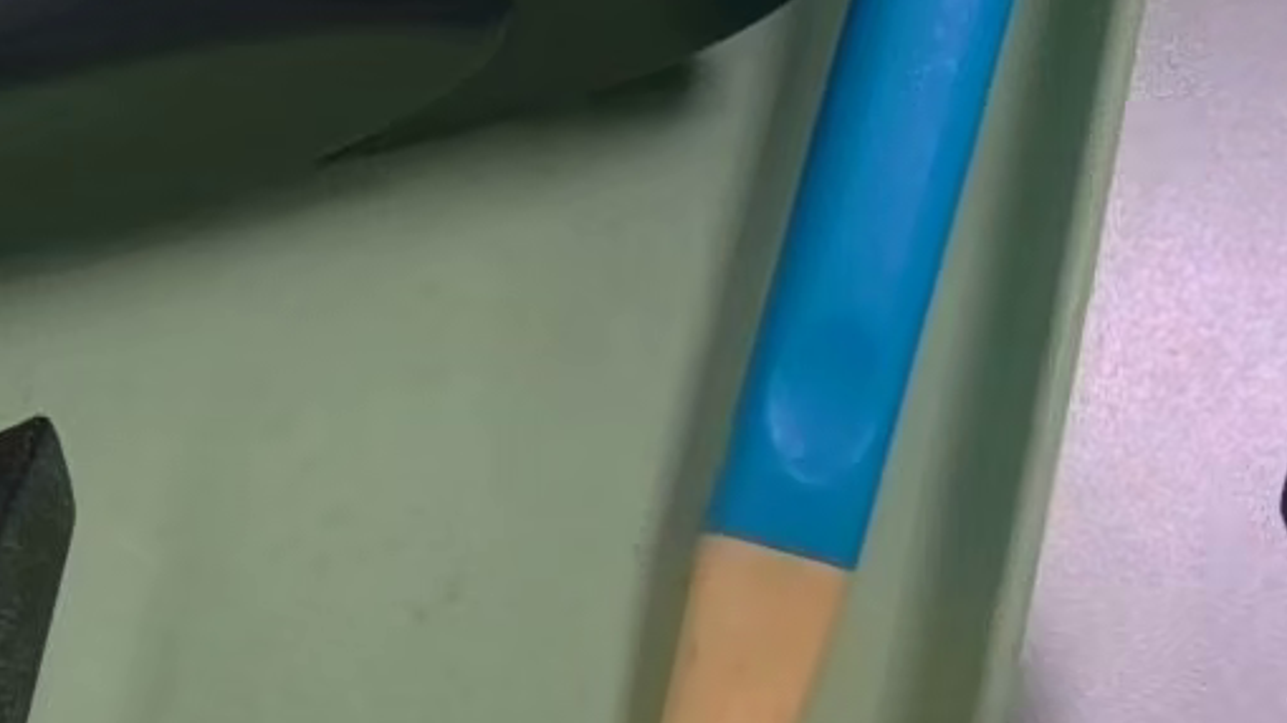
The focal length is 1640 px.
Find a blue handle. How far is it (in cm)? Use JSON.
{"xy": [901, 112], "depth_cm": 15.4}
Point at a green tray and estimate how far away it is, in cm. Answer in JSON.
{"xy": [385, 382], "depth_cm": 16.3}
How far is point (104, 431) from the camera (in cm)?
16.2
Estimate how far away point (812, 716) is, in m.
0.157
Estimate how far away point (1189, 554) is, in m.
0.162
